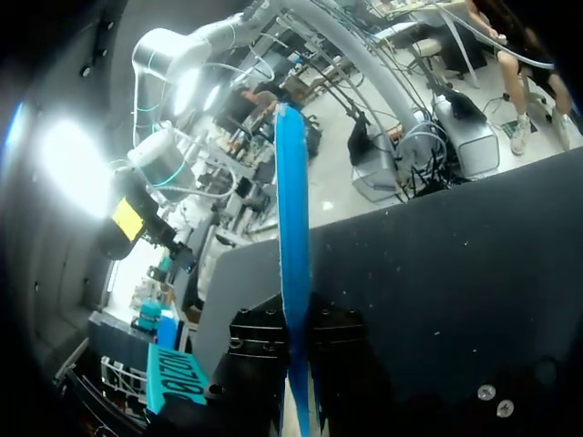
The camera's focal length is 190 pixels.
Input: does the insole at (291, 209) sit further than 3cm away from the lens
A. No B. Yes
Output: B.
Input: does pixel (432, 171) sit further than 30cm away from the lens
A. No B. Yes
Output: B.
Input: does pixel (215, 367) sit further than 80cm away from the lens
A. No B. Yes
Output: A.
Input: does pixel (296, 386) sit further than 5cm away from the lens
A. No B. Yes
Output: B.
